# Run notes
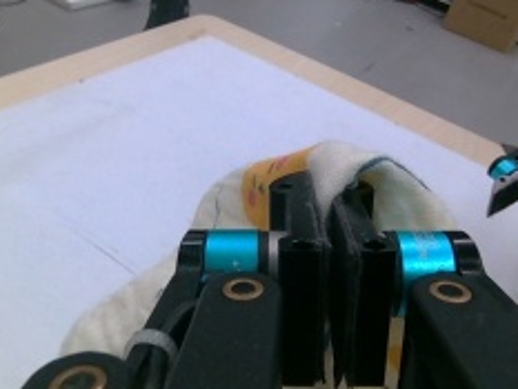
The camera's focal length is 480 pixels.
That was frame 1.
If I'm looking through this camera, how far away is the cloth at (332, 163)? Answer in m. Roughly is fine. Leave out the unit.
0.1

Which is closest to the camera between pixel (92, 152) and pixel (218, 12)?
pixel (92, 152)

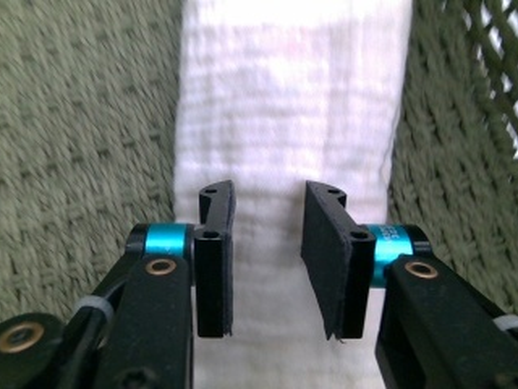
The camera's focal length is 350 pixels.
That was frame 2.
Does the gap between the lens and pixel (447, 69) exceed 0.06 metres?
Yes.

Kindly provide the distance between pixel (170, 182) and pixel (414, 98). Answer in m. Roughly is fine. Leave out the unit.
0.1

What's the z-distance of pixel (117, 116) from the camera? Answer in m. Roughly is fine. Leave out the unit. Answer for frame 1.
0.4

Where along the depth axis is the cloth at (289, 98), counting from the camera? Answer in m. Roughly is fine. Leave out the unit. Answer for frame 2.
0.1

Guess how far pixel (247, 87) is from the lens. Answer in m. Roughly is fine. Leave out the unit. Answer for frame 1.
0.5

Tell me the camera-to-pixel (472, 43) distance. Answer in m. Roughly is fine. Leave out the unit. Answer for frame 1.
2.8

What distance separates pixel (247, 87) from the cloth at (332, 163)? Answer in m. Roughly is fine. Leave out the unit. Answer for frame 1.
0.4

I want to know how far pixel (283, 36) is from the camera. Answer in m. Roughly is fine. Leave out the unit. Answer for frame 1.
2.3

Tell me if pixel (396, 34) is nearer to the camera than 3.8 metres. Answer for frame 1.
Yes.

